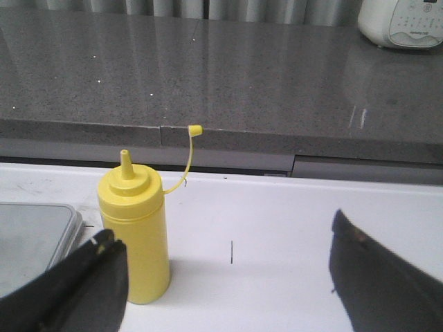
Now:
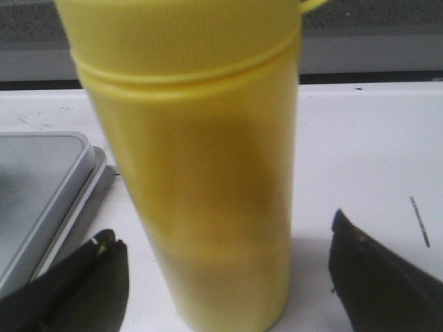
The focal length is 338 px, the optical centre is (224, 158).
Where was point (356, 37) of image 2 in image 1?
[223, 152]
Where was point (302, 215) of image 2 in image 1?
[183, 249]
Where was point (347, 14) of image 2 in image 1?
[215, 143]
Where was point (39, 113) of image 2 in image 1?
[29, 182]
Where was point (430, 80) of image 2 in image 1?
[260, 176]
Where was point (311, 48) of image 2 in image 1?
[201, 155]
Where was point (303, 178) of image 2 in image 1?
[187, 230]
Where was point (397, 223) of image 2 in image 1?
[222, 253]
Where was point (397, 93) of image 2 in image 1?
[242, 182]
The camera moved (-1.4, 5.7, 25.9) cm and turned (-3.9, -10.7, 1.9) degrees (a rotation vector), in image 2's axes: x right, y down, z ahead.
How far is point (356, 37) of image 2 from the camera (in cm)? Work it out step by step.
In image 1: (223, 152)
Lens distortion: small
Corrected for the turn = (223, 152) rotated by (3.9, 10.7, -1.9) degrees = (286, 128)
Disparity in y = 128 - 37 = 91 px
Pixels from centre = 128 - 158 = -30 px
Depth = (focal length * move down - pixels from centre * move ahead) / disparity = (338 * 5.7 - (-30) * 25.9) / 91 = (1926.6 - (-777)) / 91 = 2703.6 / 91 = 29.7 cm
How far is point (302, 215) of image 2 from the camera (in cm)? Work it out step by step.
In image 1: (183, 249)
Lens distortion: small
Corrected for the turn = (183, 249) rotated by (3.9, 10.7, -1.9) degrees = (249, 225)
Disparity in x = 249 - 302 = -53 px
Pixels from centre = 249 - 224 = 25 px
Depth = (focal length * move right - pixels from centre * move ahead) / disparity = (338 * (-1.4) - 25 * 25.9) / (-53) = (-473.2 - 647.5) / (-53) = -1120.7 / (-53) = 21.1 cm
